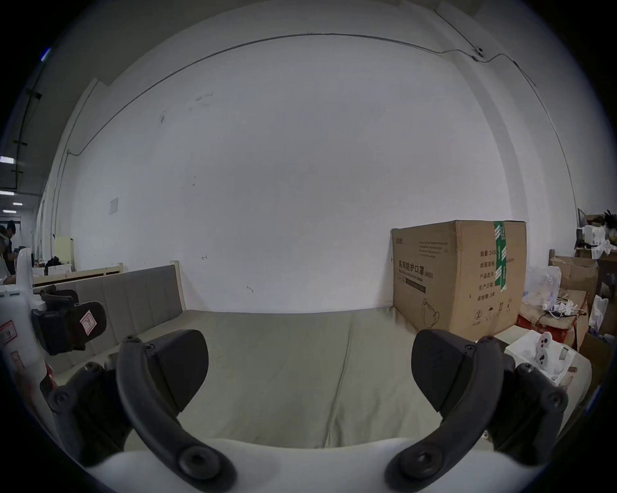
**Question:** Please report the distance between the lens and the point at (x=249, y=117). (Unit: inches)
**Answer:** Around 43.4 in.

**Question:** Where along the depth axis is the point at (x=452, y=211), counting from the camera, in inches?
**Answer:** It's 40.2 in away.

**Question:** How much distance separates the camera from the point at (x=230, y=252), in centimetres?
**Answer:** It's about 113.3 cm away.

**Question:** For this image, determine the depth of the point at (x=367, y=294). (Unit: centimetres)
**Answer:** I'd say 109.1 cm.

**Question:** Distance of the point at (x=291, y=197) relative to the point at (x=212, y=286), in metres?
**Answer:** About 0.815 m, straight-line.

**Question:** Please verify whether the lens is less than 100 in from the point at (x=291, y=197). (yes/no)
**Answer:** Yes.

